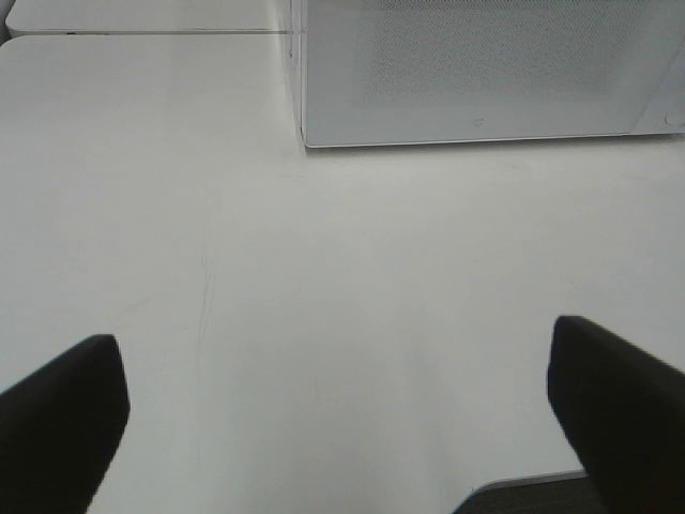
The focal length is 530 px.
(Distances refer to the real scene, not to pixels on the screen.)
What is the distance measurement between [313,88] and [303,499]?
32.4cm

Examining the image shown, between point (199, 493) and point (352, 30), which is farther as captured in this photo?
point (352, 30)

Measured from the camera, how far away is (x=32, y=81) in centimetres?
58.7

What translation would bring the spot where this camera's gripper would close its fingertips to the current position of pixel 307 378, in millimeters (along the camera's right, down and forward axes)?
(-23, 70, 252)

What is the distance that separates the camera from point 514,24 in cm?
44.2

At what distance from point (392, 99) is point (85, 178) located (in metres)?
0.293

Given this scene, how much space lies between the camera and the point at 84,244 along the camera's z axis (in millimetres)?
441

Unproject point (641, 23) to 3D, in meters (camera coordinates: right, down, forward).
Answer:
(0.256, -0.179, 0.453)

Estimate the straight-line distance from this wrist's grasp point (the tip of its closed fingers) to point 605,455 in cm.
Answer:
5.5

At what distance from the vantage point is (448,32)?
440 mm

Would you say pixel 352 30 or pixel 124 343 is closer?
pixel 124 343

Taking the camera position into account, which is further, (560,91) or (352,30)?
(560,91)

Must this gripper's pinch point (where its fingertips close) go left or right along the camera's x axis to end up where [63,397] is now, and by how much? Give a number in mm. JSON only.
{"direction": "left", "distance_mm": 50}

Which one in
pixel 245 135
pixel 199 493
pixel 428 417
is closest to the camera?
pixel 199 493

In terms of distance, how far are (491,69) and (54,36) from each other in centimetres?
52.4

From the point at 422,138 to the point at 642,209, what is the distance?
21.8 centimetres

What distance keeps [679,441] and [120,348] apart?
1.210 ft

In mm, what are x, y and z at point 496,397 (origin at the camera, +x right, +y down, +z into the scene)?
(109, 115, 372)

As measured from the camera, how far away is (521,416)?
364 millimetres

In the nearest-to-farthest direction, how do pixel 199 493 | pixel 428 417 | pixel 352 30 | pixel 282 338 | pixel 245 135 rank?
pixel 199 493 < pixel 428 417 < pixel 282 338 < pixel 352 30 < pixel 245 135

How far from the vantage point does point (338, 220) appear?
476mm

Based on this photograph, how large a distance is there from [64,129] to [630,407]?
56.9cm

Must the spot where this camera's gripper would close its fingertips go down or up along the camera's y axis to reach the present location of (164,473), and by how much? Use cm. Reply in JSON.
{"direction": "down", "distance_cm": 11.5}

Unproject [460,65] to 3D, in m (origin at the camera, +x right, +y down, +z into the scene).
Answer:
(0.106, -0.147, 0.466)

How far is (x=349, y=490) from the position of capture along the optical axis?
0.326m

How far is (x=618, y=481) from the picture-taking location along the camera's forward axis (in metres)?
0.098

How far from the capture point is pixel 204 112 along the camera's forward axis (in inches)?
22.33
